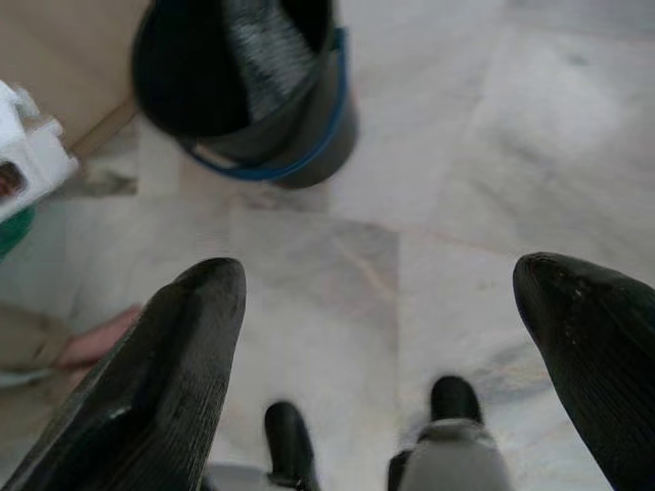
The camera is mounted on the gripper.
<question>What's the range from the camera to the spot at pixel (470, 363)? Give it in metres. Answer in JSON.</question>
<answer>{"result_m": 0.621}</answer>
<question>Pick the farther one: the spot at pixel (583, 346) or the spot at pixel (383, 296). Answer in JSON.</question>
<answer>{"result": "spot at pixel (383, 296)"}</answer>
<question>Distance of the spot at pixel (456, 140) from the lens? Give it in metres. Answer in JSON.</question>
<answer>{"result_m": 0.696}</answer>
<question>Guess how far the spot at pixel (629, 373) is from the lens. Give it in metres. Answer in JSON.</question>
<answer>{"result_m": 0.063}</answer>
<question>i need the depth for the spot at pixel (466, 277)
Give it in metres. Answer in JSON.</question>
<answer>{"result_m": 0.647}</answer>
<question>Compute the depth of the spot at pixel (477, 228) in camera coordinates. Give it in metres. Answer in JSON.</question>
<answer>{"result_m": 0.658}</answer>
